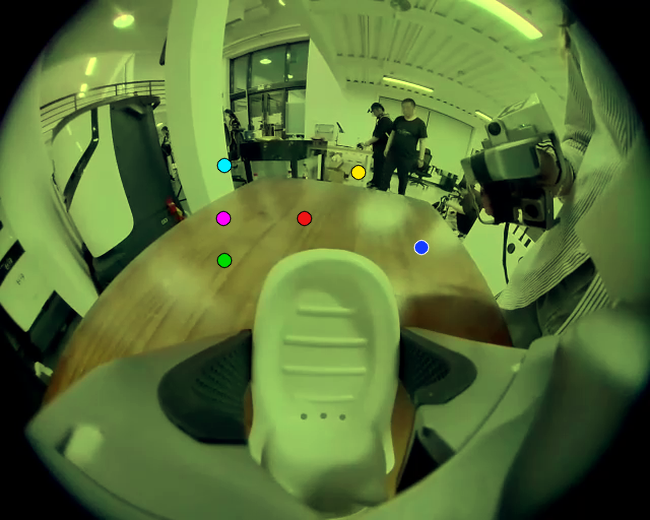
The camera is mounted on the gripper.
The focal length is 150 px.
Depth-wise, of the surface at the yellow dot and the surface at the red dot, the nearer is the surface at the red dot.
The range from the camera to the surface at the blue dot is 24 cm.
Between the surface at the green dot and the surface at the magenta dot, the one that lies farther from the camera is the surface at the magenta dot.
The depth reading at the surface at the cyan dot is 71 cm.
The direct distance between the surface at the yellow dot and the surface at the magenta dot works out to 456 cm.
